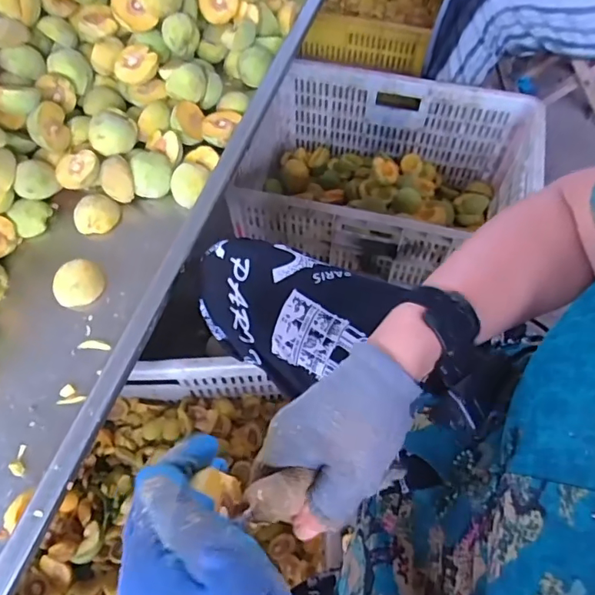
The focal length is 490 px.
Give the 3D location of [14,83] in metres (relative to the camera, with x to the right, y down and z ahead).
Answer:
(-0.370, -0.281, 0.644)

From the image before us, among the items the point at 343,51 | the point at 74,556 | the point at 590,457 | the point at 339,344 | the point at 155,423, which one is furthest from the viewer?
the point at 343,51

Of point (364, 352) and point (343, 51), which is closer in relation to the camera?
point (364, 352)

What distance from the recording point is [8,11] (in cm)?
63.7

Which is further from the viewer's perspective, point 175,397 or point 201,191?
point 175,397

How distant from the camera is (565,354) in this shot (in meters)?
0.281

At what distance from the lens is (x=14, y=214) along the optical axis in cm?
61.7

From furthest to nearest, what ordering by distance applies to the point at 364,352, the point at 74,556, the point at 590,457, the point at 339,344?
the point at 74,556, the point at 339,344, the point at 364,352, the point at 590,457

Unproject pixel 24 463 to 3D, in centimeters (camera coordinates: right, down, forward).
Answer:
(-26.8, 16.3, 48.3)

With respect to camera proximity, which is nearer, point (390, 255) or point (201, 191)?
point (201, 191)

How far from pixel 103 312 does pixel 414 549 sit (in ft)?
1.355

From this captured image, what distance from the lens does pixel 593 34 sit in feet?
2.860

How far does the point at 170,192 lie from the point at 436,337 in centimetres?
45.5

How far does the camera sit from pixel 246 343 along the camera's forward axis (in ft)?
1.686

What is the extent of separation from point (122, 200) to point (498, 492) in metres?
0.552

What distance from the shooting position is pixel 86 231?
0.620m

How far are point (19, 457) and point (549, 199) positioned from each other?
0.531 meters

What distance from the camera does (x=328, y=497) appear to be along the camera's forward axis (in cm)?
27.8

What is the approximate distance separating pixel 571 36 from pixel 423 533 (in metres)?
0.915

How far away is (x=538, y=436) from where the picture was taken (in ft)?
0.901

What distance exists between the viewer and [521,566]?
0.807 feet

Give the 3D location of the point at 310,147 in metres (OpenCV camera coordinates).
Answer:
(0.030, -0.353, 1.154)

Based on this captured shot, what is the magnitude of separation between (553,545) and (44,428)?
464mm
